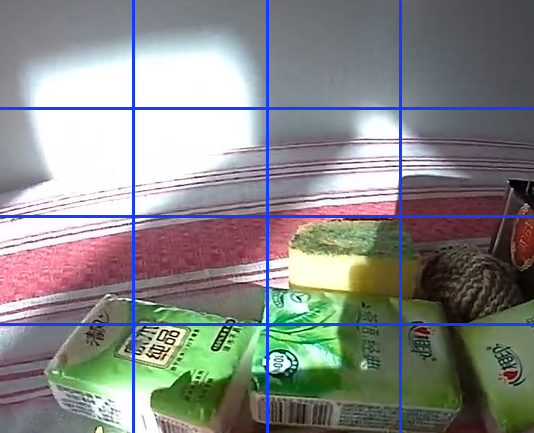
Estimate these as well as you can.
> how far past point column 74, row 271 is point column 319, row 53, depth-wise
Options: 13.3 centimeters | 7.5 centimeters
13.3 centimeters
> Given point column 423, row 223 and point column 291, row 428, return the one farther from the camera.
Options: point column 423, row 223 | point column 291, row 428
point column 423, row 223
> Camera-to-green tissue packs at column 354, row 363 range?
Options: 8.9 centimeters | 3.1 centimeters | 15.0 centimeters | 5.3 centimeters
15.0 centimeters
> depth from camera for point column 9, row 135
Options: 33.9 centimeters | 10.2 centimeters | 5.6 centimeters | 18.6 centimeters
33.9 centimeters
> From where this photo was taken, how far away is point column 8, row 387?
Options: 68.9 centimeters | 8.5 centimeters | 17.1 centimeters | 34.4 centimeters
17.1 centimeters
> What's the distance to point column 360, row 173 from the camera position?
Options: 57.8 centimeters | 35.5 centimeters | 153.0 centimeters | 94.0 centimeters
35.5 centimeters
